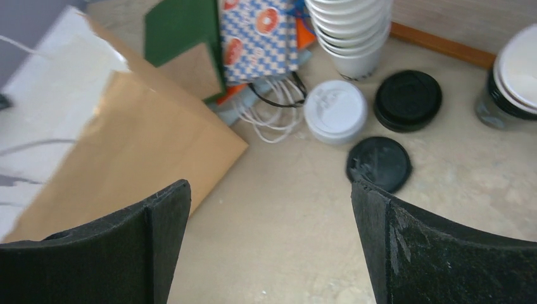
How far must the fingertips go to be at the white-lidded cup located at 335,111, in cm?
Approximately 27.5 cm.
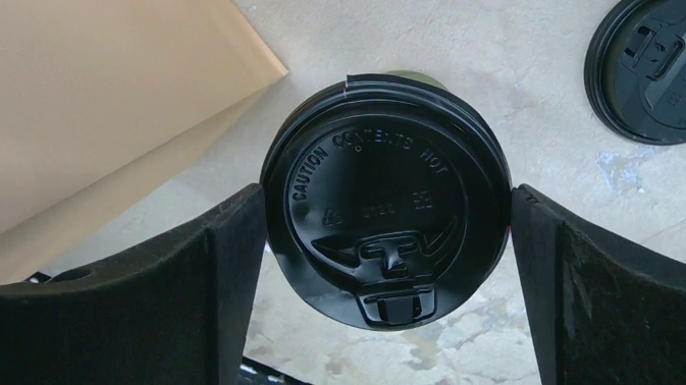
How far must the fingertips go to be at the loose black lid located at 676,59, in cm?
Approximately 17.4 cm.
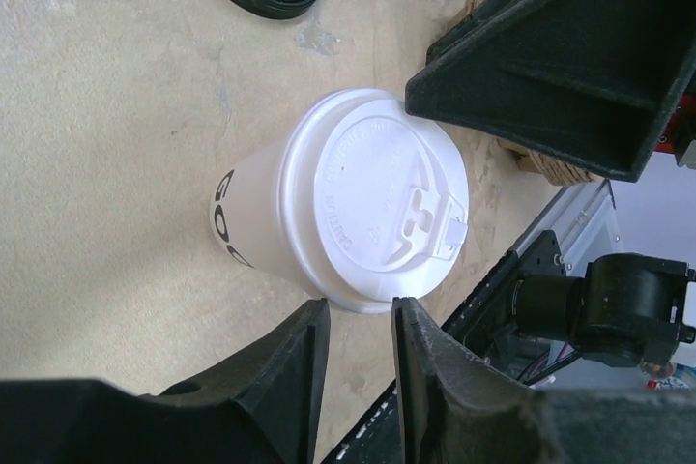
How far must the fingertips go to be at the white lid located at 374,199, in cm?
Approximately 3.9 cm.
